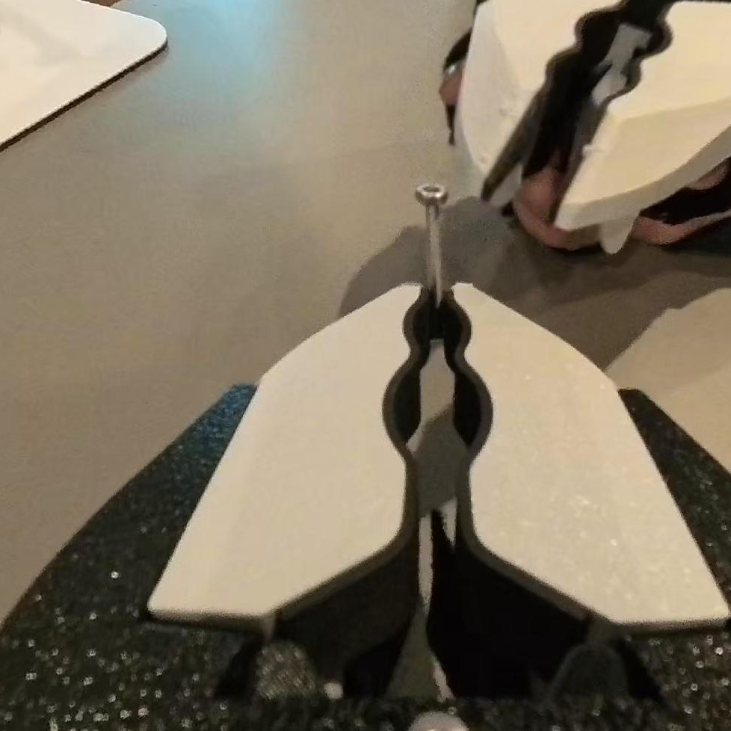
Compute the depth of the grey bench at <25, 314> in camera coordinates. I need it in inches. It's about 9.0 inches away.
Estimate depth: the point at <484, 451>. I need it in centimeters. 8.3 centimeters or so.
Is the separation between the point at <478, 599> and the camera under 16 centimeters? Yes.
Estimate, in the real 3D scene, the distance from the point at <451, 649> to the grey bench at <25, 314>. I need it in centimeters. They're about 18.3 centimeters apart.
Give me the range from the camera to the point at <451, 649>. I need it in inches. I'd estimate 6.1 inches.
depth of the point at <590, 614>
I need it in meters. The camera is 0.064 meters from the point at <590, 614>.
